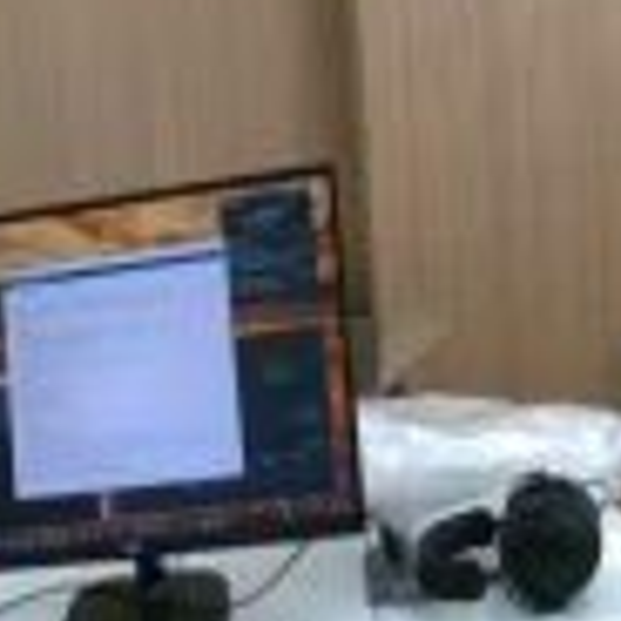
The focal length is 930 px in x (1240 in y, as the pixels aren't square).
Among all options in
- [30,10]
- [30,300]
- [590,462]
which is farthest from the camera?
[30,10]

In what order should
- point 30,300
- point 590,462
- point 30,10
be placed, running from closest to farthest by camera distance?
point 30,300 < point 590,462 < point 30,10

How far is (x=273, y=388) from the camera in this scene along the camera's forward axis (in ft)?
3.521

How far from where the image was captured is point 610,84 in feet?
9.141

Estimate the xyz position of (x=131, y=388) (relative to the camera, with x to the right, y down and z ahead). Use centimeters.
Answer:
(-21.0, 6.8, 107.0)

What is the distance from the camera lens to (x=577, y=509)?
3.567 feet

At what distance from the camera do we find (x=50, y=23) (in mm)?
2634

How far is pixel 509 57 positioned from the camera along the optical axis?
107.58 inches

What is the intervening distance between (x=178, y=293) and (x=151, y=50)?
1746mm

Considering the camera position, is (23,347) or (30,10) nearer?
(23,347)

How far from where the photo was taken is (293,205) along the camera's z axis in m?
1.071

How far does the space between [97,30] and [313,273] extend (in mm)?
1807

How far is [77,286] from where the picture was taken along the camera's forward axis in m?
1.067

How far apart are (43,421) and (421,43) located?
1869 mm

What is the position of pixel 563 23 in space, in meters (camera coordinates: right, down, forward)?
(0.714, -0.623, 2.748)

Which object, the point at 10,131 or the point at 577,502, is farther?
the point at 10,131

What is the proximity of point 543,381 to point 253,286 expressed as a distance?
192.1cm

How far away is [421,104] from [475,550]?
5.546 ft

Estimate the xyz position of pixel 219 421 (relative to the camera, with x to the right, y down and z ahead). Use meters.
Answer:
(-0.107, 0.096, 1.073)

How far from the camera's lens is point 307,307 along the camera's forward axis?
1073mm

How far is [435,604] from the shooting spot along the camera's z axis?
1.119 meters

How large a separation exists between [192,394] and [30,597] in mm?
332

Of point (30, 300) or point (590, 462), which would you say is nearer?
point (30, 300)
